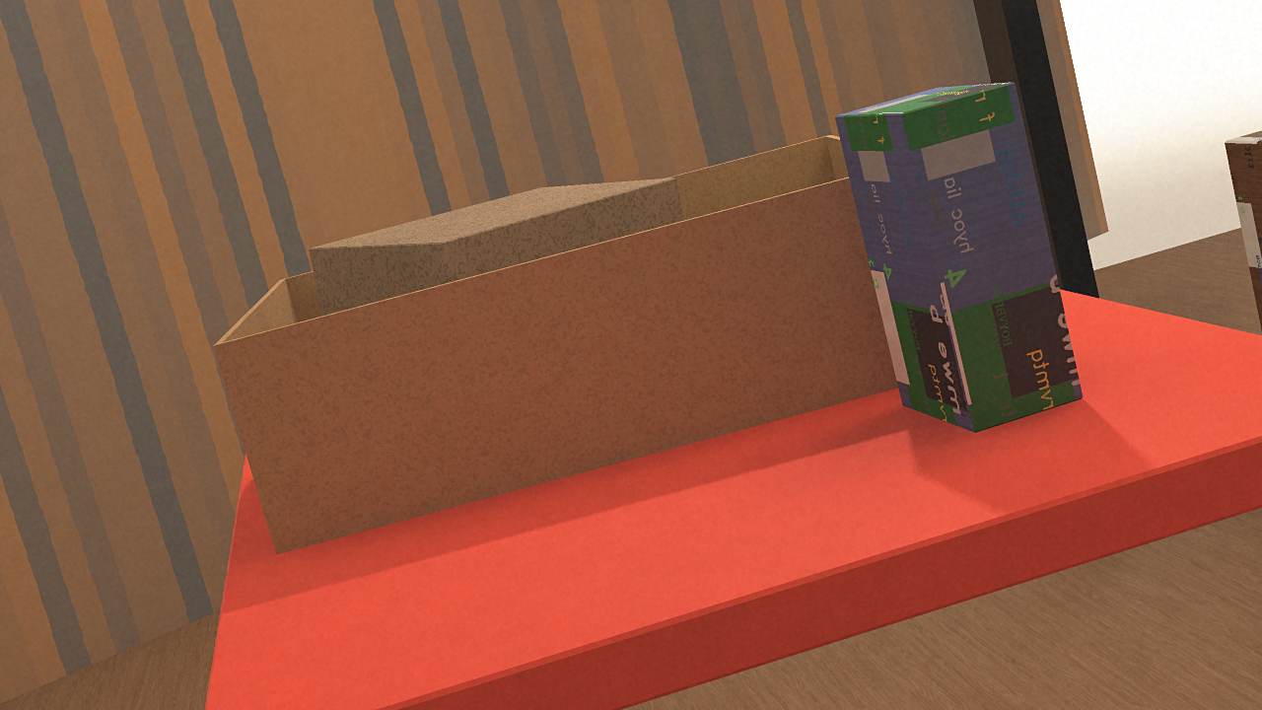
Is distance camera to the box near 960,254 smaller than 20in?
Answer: no
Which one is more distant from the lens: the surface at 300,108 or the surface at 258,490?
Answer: The surface at 300,108 is the farther one.
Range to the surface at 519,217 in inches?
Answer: 42.3in or so.
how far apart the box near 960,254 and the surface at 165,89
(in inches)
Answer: My estimate is 149.5in.
